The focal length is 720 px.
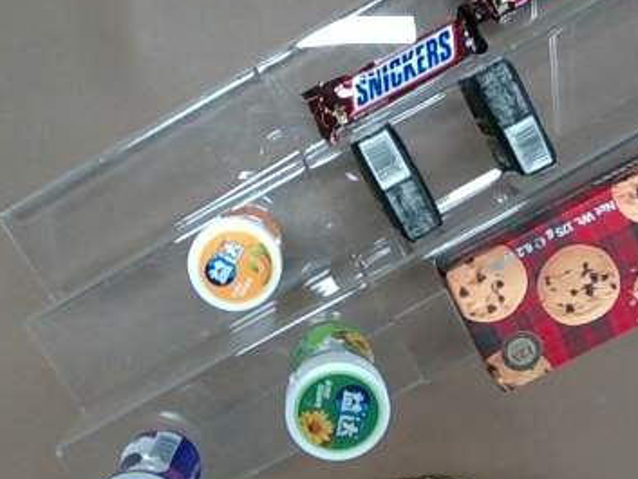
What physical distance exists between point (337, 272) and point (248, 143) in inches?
4.86

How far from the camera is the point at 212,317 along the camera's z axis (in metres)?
0.581

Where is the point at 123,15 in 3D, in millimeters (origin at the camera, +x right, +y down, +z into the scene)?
(-148, -171, 560)

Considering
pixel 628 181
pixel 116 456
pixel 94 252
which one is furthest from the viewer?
pixel 94 252

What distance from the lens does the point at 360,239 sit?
0.587m

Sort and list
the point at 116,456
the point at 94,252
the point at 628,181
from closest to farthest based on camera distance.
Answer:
the point at 628,181
the point at 116,456
the point at 94,252

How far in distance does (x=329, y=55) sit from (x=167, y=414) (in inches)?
11.56

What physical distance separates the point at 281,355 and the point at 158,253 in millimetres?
127

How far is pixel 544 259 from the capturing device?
40.8 centimetres

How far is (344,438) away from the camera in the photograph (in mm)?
372

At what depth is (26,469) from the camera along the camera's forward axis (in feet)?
2.013

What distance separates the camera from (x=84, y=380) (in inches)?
23.33

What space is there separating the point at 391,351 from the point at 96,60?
1.038ft

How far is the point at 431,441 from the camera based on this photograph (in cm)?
60.7

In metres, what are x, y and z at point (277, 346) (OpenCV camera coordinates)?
(-0.032, 0.082, 0.548)

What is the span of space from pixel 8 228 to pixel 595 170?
18.17 inches

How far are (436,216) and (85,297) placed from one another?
0.300 metres

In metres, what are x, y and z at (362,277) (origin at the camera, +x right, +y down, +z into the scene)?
(0.032, 0.028, 0.532)

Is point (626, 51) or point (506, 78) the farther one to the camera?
point (626, 51)

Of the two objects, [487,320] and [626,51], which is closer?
[487,320]

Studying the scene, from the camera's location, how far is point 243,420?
1.807 ft

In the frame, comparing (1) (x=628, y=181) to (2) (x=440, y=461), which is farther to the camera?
(2) (x=440, y=461)

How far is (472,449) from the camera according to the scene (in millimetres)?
607
